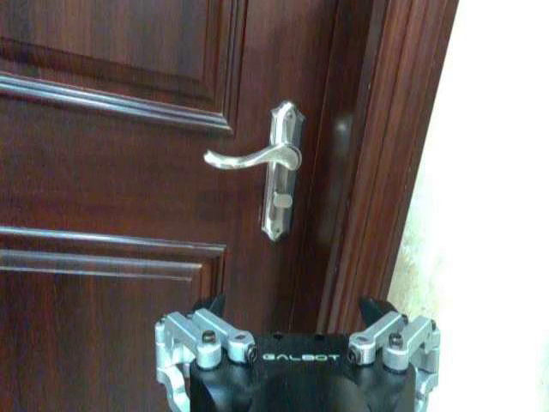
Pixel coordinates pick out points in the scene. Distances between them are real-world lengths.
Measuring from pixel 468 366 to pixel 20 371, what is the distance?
0.74 metres

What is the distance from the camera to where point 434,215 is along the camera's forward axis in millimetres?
389

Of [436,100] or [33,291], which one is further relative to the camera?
[33,291]

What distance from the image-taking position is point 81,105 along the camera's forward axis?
1.191 feet

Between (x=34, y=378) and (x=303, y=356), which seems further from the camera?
(x=34, y=378)

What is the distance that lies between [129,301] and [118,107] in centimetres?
22.4

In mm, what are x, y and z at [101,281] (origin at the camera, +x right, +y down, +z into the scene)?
(-272, 82, 429)

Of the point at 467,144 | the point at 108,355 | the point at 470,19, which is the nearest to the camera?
the point at 470,19

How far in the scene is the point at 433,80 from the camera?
0.30 meters

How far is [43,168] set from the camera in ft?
1.23

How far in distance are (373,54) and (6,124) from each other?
454 millimetres

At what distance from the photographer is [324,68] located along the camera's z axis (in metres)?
0.40

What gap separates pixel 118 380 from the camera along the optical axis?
0.48 meters

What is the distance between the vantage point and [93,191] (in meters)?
0.39

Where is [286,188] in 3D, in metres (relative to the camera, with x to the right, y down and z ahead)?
(0.011, -0.025, 0.423)

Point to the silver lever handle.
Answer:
[273,167]

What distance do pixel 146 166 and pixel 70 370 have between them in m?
0.30

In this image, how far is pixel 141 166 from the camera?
39.6cm
